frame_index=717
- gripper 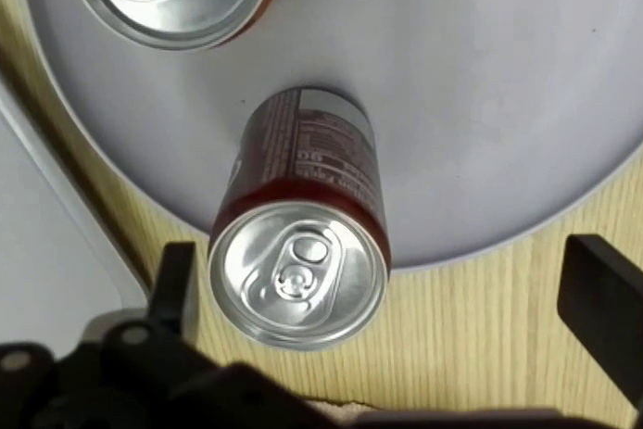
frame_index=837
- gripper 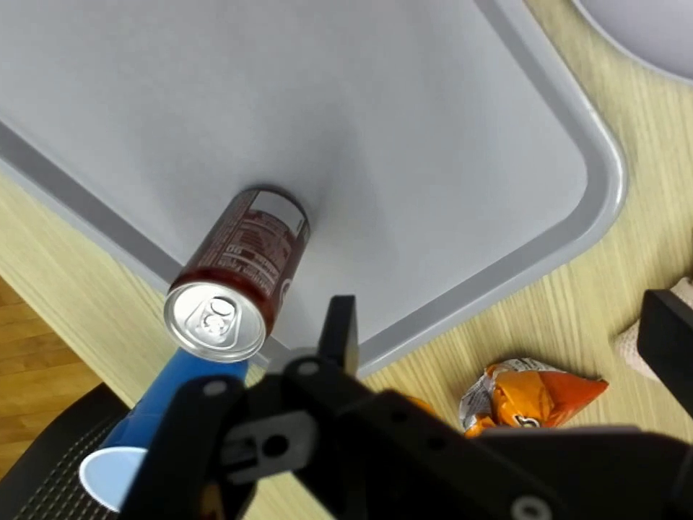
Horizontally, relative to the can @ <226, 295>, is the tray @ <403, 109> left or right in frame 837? right
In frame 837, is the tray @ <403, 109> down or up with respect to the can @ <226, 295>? up
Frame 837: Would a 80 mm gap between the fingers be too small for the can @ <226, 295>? no
